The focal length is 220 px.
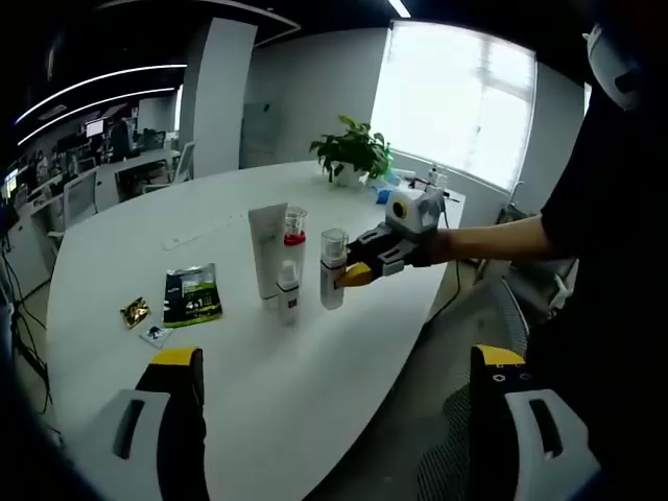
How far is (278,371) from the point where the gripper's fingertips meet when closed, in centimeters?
20.6

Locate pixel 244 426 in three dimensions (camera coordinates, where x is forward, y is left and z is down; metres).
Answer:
(0.190, 0.115, 0.217)

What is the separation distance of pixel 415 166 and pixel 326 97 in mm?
1502

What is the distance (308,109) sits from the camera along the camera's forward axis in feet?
8.560

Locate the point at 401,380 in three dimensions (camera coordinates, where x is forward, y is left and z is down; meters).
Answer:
(0.294, -0.099, 0.204)

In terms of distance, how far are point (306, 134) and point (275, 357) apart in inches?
121.75

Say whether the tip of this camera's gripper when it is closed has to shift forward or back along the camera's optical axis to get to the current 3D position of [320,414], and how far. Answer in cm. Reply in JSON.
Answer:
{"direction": "forward", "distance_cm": 10.1}

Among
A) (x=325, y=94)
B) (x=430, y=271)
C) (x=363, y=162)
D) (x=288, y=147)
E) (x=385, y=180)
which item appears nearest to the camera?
(x=430, y=271)

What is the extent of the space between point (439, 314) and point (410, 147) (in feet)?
7.667

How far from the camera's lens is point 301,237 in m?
0.343

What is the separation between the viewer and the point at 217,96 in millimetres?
2022

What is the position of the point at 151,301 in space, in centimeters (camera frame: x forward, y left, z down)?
(30.6, 36.0, 9.8)

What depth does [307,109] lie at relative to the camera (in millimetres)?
2615

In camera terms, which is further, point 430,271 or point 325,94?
point 325,94

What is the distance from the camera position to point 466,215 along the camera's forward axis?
213.1cm

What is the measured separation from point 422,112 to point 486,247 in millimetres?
2367

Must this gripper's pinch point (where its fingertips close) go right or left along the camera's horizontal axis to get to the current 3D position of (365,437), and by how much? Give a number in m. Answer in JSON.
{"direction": "right", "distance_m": 0.039}

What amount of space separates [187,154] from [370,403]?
2.103m

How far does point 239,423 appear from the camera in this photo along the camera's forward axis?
191mm

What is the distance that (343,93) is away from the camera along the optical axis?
2282 mm

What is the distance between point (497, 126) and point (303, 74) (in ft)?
8.619

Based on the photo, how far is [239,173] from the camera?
3.539 feet

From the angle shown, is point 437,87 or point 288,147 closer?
point 437,87

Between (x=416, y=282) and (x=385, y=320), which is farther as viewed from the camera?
(x=416, y=282)

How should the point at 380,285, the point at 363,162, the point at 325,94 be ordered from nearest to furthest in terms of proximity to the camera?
the point at 380,285 < the point at 363,162 < the point at 325,94

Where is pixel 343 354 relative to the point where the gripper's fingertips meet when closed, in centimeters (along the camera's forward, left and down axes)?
(19.0, -1.1, 10.9)

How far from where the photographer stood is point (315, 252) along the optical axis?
21.48 inches
